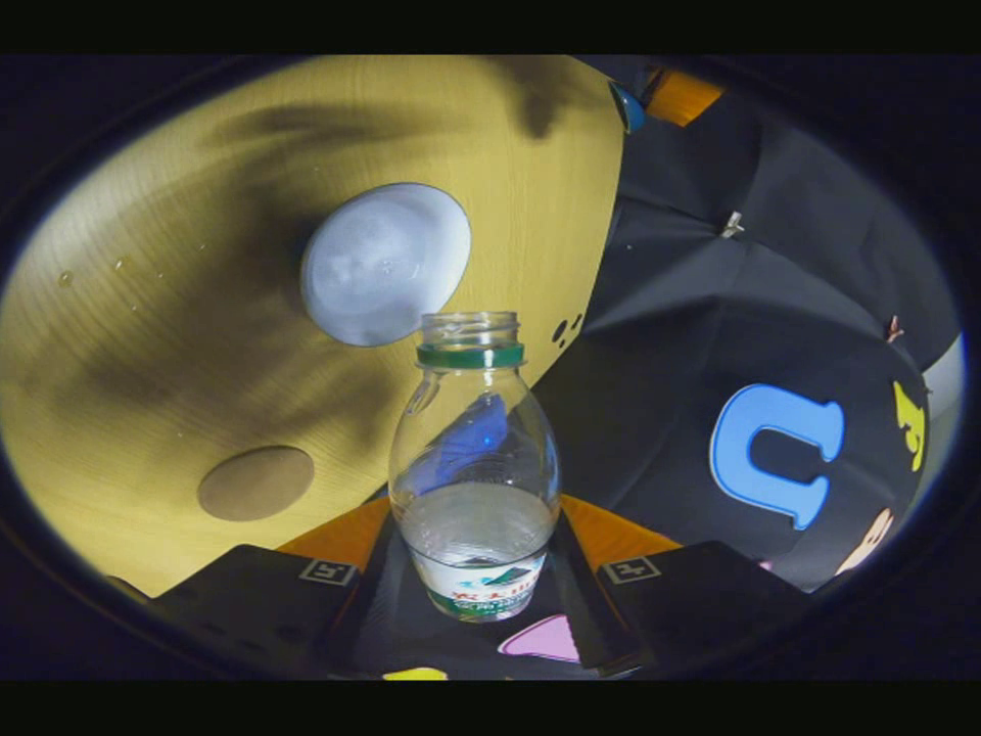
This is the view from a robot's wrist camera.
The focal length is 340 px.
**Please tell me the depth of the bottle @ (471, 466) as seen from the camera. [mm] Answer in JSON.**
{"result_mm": 100}

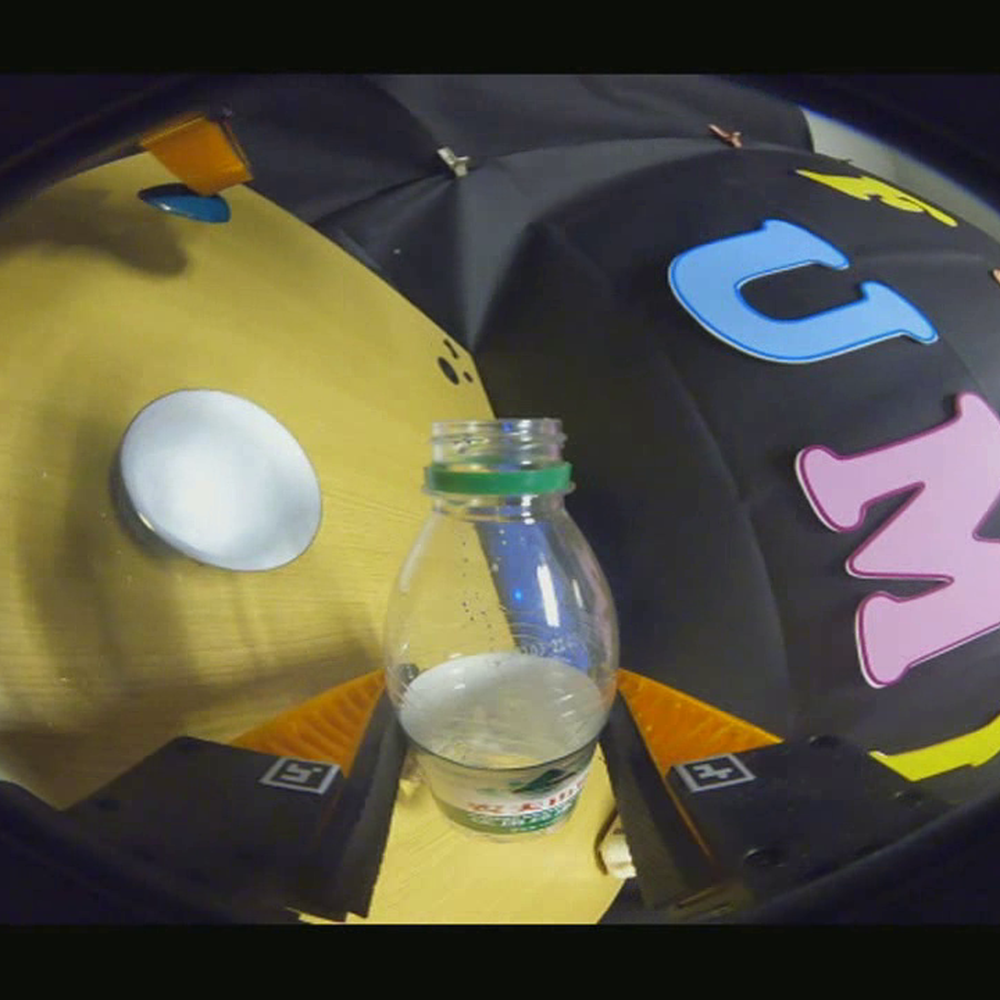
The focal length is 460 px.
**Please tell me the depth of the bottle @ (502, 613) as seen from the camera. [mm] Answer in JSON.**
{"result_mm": 99}

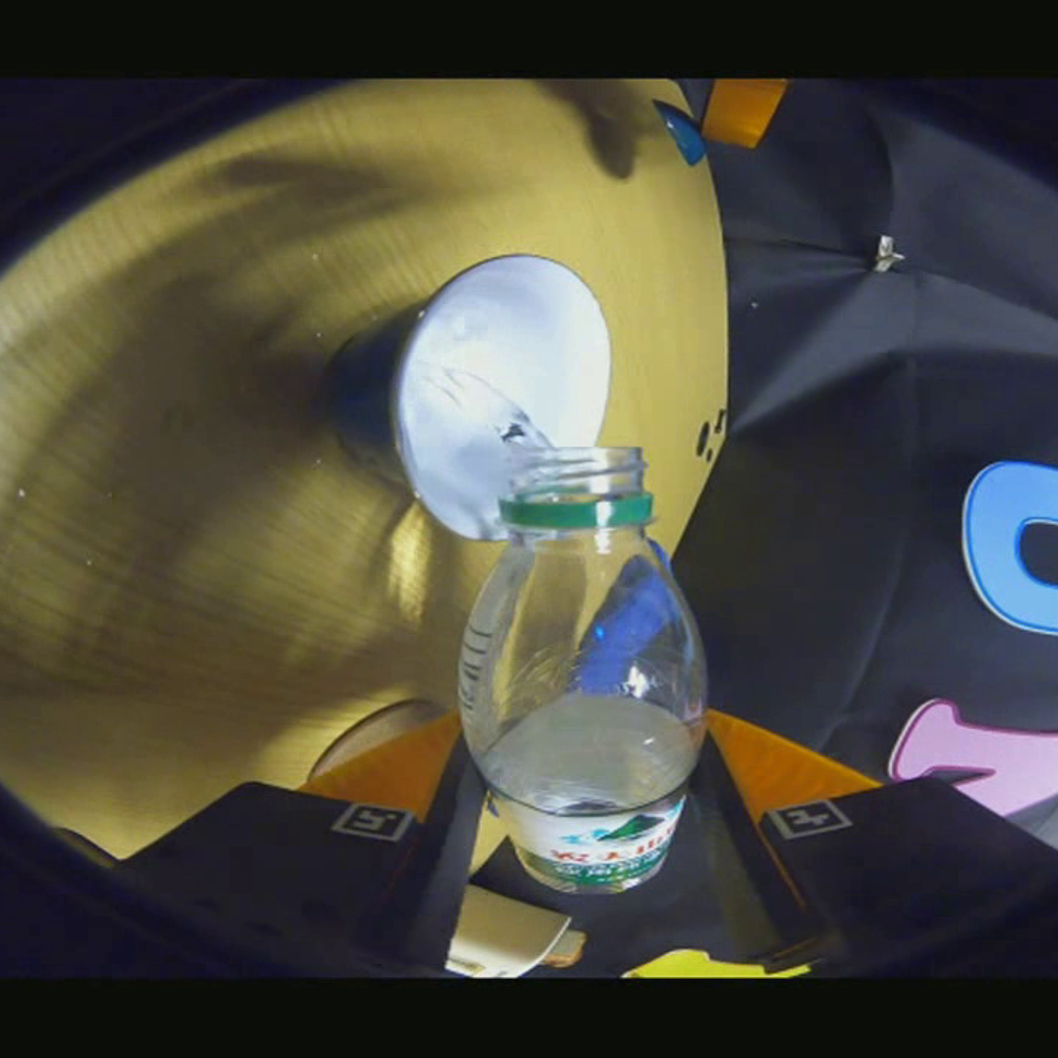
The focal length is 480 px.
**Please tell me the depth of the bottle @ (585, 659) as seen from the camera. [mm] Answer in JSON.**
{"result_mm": 100}

